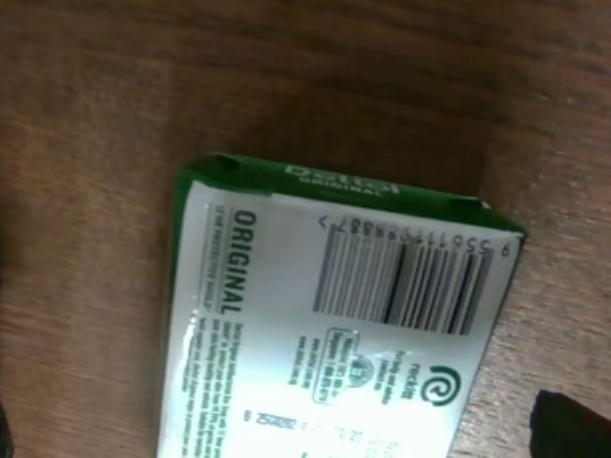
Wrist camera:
The distance between the lens and pixel [126, 48] is 0.097 meters.
In the real scene, pixel [516, 114] and pixel [126, 48] are separated by 0.075 meters, point to point.
The depth of pixel [193, 254] is 0.081 meters.
Seen from the camera, pixel [583, 43] lies at a depth of 0.098 meters.
In camera coordinates, pixel [516, 114] has a depth of 0.101 meters.
Depth comparison of pixel [587, 101] and pixel [96, 406]: the farther is pixel [96, 406].
From the viewpoint of this photo, pixel [551, 240] is 0.109 meters away.
